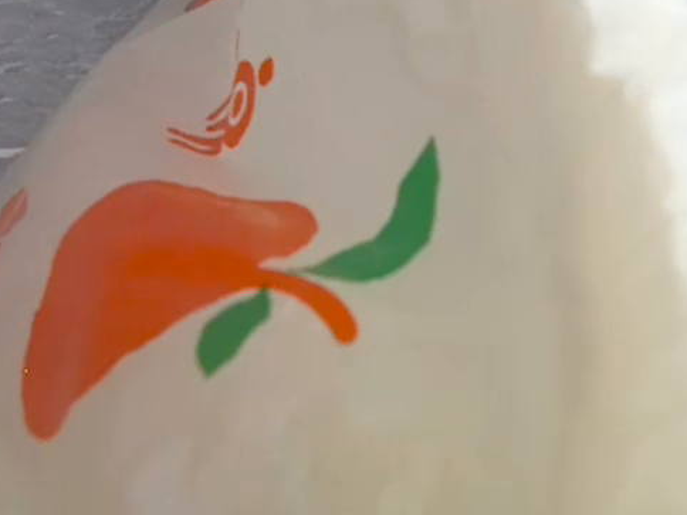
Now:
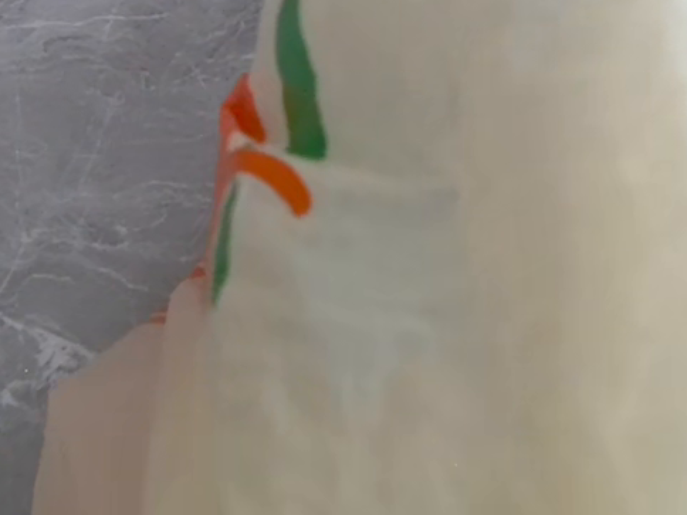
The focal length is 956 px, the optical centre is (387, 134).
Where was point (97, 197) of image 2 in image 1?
out of view
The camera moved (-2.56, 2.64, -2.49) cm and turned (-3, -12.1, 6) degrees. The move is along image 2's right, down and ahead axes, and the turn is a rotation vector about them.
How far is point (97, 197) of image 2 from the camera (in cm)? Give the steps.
Same point in image 1: out of view, so can't triangulate
Depth ≈ 32.5 cm
